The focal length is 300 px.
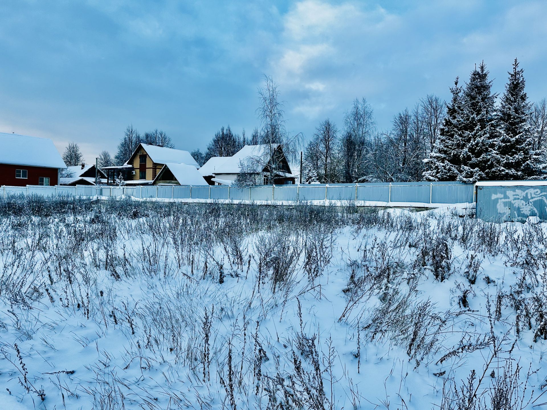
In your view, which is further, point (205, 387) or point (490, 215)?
point (490, 215)

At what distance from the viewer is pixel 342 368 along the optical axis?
7.83 feet

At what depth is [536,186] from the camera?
11375 millimetres

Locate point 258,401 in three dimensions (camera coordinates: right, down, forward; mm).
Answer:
(-104, 1333, 2010)

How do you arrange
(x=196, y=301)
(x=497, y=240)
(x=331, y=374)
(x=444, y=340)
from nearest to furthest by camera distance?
(x=331, y=374) → (x=444, y=340) → (x=196, y=301) → (x=497, y=240)

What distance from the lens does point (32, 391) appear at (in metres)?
2.04

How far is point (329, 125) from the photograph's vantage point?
4150 centimetres

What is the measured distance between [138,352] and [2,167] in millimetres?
42400

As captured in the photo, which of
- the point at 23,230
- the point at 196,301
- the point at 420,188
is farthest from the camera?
the point at 420,188

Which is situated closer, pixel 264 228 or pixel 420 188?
pixel 264 228

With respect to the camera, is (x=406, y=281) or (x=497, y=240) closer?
(x=406, y=281)

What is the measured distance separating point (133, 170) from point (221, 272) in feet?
169

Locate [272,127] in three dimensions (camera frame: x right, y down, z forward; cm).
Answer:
(-6, -697, 2645)

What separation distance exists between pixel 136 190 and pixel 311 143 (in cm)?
2369

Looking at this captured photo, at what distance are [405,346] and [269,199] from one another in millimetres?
21933

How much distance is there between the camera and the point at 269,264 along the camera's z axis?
416 centimetres

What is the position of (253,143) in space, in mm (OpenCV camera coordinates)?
(-3035, -9148, 44062)

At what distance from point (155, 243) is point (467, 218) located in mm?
11180

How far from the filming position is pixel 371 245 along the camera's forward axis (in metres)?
5.82

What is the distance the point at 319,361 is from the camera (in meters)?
2.49

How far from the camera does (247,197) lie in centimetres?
2573

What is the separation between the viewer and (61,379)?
7.08ft

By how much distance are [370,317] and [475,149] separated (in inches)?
843
